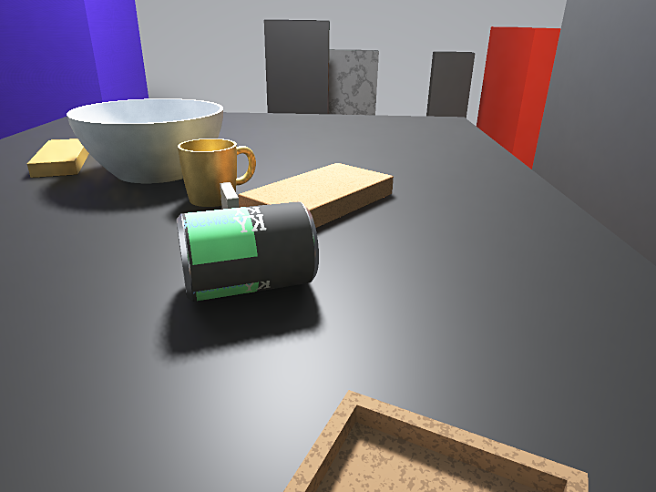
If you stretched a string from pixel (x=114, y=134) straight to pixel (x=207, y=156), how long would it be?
~14.1 cm
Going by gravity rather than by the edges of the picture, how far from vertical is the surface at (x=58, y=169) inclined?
~0°
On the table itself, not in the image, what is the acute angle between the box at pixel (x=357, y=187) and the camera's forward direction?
~39°
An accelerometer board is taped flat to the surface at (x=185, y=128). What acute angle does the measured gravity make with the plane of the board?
~8°
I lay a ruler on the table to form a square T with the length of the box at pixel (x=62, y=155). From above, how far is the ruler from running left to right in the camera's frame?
~18°
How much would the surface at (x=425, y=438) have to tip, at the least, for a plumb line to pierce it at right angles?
~90°
